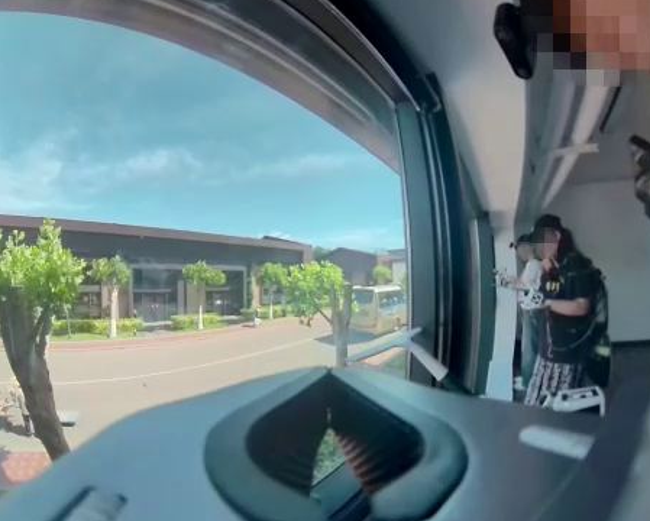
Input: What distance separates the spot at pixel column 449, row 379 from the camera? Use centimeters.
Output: It's about 28.4cm away.
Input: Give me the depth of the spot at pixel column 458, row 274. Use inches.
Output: 17.4in from the camera.
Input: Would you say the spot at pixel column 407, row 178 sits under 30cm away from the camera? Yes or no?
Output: no
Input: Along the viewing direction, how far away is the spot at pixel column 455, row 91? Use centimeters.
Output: Somewhere near 45.6cm.
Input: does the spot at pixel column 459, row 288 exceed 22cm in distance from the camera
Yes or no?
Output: yes
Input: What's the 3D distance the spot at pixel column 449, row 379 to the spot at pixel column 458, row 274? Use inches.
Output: 9.6in or so.
